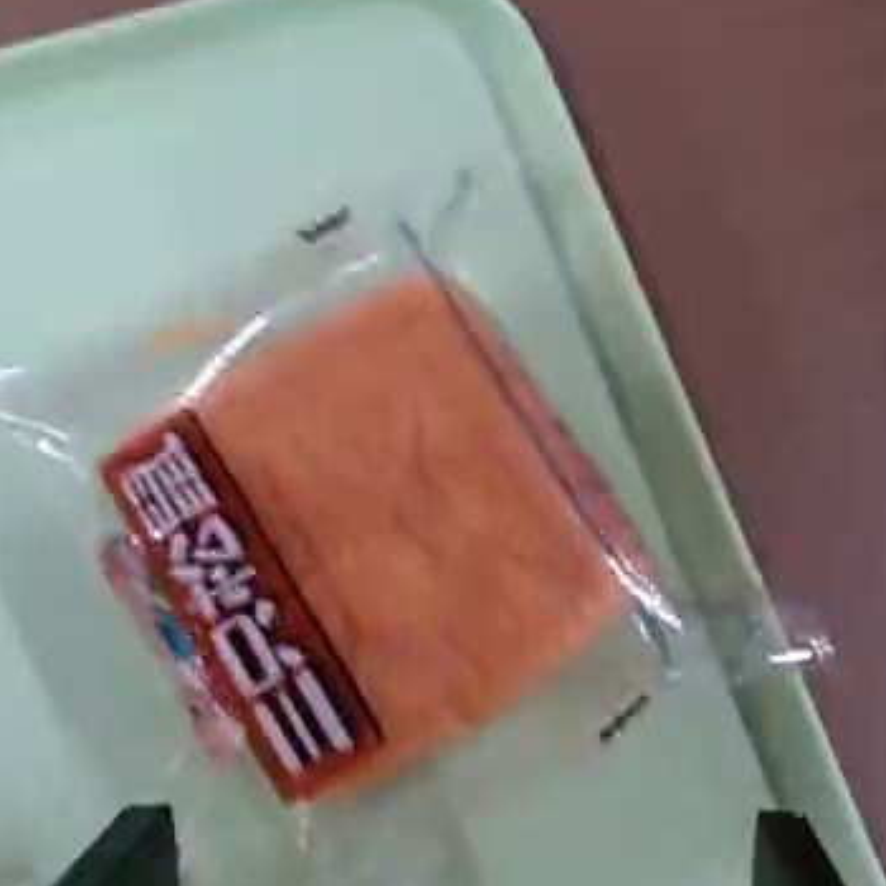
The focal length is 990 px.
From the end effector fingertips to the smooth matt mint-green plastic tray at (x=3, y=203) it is 166 mm.
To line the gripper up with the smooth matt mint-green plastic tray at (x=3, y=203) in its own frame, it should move 106 mm left and 109 mm up.
